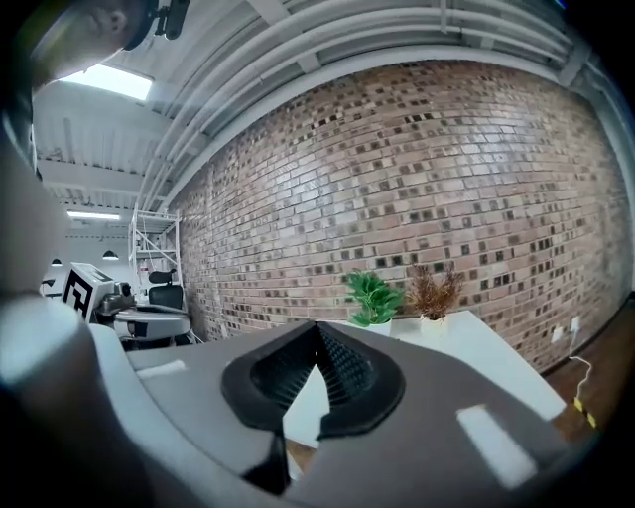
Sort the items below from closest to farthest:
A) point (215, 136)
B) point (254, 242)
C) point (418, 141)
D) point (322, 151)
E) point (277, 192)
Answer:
point (418, 141)
point (322, 151)
point (277, 192)
point (254, 242)
point (215, 136)

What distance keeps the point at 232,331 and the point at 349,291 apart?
1130mm

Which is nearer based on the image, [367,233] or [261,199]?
[367,233]

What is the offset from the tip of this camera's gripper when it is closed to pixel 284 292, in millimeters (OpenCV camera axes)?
(-207, 215, 786)

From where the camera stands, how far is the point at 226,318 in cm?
115.2

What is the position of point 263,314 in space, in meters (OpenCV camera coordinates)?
(-0.388, 0.458, 0.967)

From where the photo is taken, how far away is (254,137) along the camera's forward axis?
3.347ft

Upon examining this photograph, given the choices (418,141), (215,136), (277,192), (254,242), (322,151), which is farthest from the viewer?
(215,136)

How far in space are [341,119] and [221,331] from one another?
197.7cm

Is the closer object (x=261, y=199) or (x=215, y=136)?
(x=261, y=199)

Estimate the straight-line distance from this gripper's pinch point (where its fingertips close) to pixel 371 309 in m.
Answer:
0.487

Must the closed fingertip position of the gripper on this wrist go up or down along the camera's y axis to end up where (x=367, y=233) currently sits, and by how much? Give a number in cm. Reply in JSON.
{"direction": "up", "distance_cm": 12.5}

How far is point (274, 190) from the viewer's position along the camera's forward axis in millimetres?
921

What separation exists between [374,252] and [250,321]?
1013 mm

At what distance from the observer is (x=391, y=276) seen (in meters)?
0.655

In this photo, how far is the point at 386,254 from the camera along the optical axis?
66.4cm

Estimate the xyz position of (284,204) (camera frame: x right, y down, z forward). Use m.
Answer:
(-0.213, -0.269, 0.888)

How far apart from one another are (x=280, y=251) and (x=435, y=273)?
32.74 inches

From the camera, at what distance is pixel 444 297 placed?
0.387 m

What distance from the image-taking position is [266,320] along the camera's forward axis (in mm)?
957

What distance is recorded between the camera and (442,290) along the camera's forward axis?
0.388m

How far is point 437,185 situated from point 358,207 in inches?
15.55

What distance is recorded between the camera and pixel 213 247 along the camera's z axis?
3.970 feet

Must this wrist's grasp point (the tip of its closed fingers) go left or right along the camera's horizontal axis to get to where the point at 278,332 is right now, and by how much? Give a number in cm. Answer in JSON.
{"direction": "left", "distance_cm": 1.8}

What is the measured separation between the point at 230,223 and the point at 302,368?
1271 millimetres

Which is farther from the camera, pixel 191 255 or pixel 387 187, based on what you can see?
pixel 191 255

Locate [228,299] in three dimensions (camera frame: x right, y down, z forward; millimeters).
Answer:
(-764, 428, 1126)
